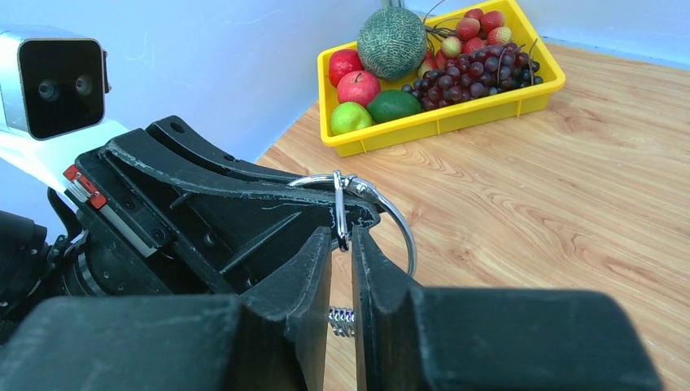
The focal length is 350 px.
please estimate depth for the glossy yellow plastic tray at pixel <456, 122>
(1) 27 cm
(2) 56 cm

(2)

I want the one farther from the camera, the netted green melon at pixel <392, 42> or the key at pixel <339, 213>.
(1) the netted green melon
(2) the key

(1)

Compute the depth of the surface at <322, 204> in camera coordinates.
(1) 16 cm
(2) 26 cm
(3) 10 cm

(1)

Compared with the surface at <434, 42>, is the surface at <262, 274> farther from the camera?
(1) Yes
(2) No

(2)

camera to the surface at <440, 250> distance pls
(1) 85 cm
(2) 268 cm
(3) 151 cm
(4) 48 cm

(4)

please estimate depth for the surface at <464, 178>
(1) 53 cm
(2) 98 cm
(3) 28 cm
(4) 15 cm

(1)

